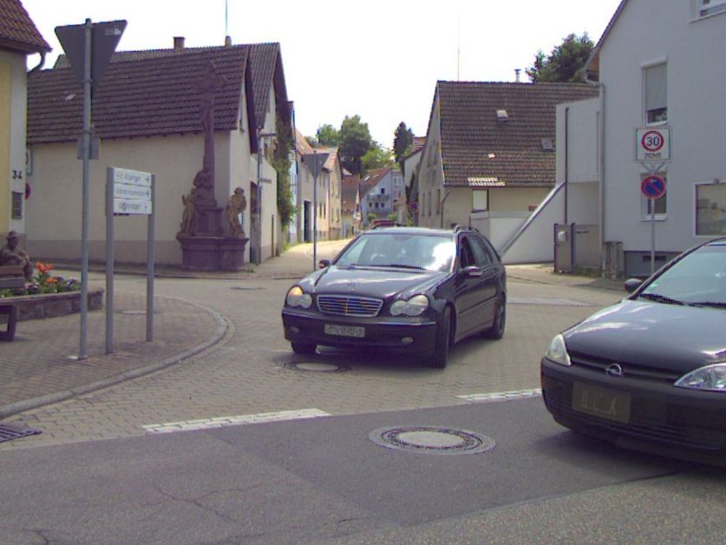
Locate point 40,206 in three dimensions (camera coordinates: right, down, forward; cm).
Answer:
(-1077, -208, 2731)

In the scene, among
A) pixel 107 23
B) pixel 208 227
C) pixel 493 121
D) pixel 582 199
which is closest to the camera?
pixel 107 23

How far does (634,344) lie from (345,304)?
3.23 metres

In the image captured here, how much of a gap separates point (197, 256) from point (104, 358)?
16304 mm

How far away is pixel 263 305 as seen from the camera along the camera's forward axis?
13.7m

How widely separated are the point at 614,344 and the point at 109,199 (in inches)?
196

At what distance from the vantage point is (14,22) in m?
16.1

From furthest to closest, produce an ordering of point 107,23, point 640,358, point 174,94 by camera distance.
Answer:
point 174,94 → point 107,23 → point 640,358

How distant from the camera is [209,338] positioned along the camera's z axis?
9686mm

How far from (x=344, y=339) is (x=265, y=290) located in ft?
26.6

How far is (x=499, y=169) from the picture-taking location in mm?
45435

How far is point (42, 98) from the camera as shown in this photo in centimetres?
2859

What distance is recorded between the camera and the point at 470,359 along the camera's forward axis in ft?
30.5

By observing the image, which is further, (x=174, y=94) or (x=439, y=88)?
(x=439, y=88)

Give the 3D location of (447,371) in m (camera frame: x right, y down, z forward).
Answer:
(0.78, 0.91, 8.48)

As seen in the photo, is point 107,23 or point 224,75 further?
point 224,75

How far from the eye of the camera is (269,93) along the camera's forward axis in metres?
47.4

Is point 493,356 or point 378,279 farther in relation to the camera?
point 493,356

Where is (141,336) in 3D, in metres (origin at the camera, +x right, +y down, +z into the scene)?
(-2.46, 0.68, 9.28)

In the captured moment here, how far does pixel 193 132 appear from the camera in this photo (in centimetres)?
2504

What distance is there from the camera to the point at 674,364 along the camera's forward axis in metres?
5.92

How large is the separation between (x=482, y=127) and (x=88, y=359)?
41665mm

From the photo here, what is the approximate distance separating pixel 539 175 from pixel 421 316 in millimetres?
37977
